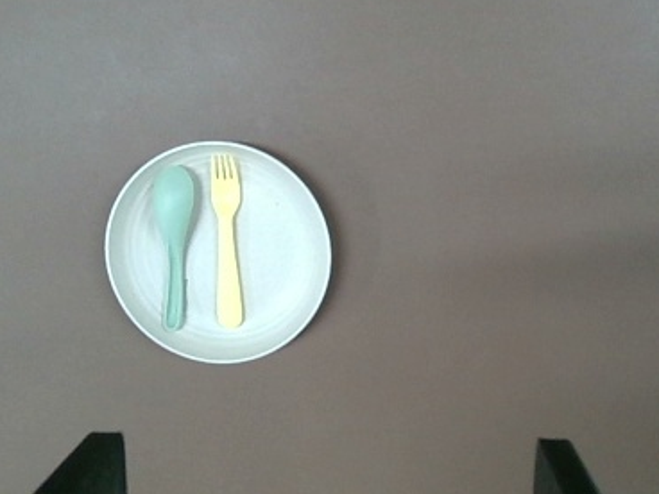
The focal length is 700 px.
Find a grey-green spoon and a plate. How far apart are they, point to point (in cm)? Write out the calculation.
Grey-green spoon: at (176, 183), depth: about 60.0 cm
Plate: at (283, 235), depth: about 62.3 cm
Offset in the image plane: about 10.1 cm
Depth offset = 62.3 - 60.0 = 2.3 cm
Total distance = sqrt(offset in the image plane^2 + depth offset^2) = sqrt(10.1^2 + 2.3^2) = 10.4 cm
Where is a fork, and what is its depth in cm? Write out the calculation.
Location: (222, 165)
Edges: (225, 154), (228, 326)
Size in pixels = sqrt((228 - 225)^2 + (326 - 154)^2) = 172 px
Actual size: about 15.6 cm
Distance from the camera = focal length * actual size / size in pixels = 700 * 15.6 / 172 = 63.5 cm
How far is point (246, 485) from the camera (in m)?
0.663
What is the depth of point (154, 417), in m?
0.654
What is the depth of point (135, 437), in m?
0.658
